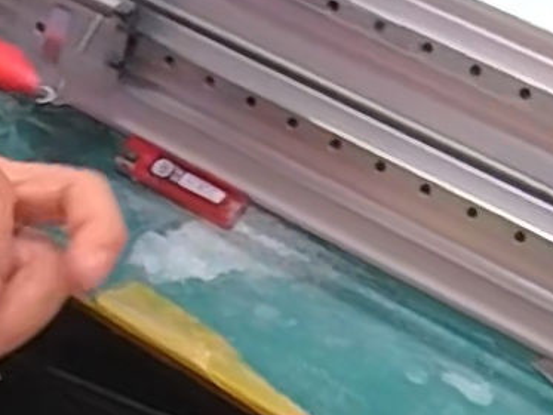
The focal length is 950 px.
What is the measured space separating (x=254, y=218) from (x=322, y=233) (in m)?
0.04

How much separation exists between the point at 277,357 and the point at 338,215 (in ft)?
0.27

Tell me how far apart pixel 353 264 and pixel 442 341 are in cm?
6.5

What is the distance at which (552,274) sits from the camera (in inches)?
16.91

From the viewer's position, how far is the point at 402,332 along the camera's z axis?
48.3cm

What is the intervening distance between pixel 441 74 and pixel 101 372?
0.35 metres

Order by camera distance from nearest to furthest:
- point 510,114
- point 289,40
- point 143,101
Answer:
point 510,114 < point 289,40 < point 143,101

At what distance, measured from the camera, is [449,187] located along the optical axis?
0.44 m

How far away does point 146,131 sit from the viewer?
0.54 m

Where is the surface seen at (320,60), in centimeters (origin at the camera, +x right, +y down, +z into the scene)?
(2.2, -7.1, 46.1)

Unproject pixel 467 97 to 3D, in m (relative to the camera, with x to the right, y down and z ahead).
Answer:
(0.088, -0.051, 0.430)

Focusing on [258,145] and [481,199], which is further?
[258,145]

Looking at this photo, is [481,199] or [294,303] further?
[294,303]

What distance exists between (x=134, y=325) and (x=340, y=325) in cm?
10.7

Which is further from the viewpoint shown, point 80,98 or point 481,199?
point 80,98

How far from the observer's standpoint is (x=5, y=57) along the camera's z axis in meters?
0.43

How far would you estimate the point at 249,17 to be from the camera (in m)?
0.48

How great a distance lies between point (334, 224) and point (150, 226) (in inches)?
4.05

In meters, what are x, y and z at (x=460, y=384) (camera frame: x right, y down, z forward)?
(0.092, 0.089, 0.462)

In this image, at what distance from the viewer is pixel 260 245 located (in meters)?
0.52

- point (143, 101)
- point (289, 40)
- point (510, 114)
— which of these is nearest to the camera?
point (510, 114)

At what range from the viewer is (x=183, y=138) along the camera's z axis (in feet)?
1.75

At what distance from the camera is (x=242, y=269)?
20.16 inches
